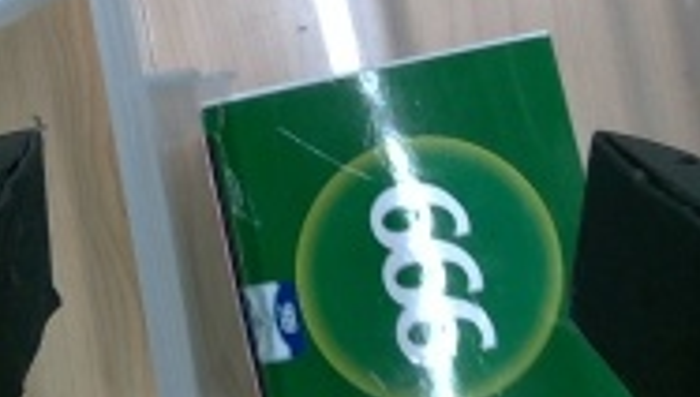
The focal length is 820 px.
[request] What's the depth to the point at (492, 129) (mm)?
[reply] 172
[request] Hey, which is nearer the camera, the green box at pixel (421, 275) or the point at (39, 387)?
[reply] green box at pixel (421, 275)
[request] Which object has the greater depth, the point at (458, 256) or the point at (570, 31)?
[reply] point at (570, 31)
[request] What distance is there between the point at (458, 256) and the green box at pixel (421, 275) (mm)?
[reply] 9
[request] Say the depth of the point at (237, 271). Use mm.
[reply] 164
[request] Where along the depth axis is the point at (432, 372), counting from the camera (mm)?
[reply] 169
